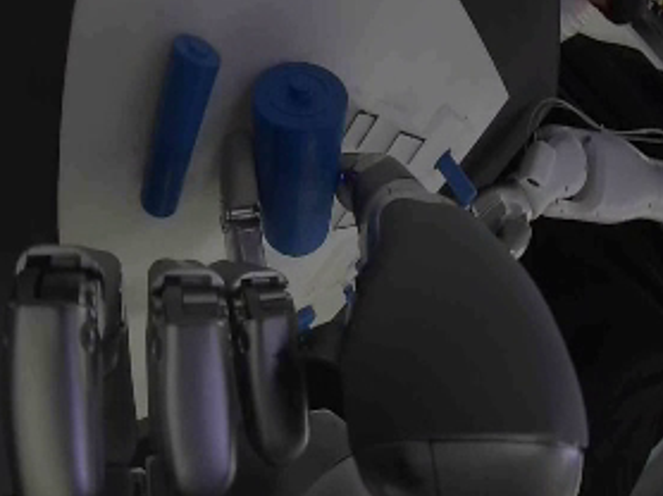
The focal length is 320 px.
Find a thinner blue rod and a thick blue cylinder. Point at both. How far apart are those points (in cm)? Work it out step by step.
Thinner blue rod: at (177, 122), depth ≈ 8.7 cm
Thick blue cylinder: at (296, 151), depth ≈ 10.3 cm
Gap in the image plane ≈ 3.5 cm
Depth gap = 10.3 - 8.7 = 1.6 cm
Straight-line distance = √(gap in the image plane² + depth gap²) = √(3.5² + 1.6²) = 3.8 cm
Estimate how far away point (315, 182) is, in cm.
11.5
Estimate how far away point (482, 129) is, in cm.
32.9
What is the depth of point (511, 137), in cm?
46.6
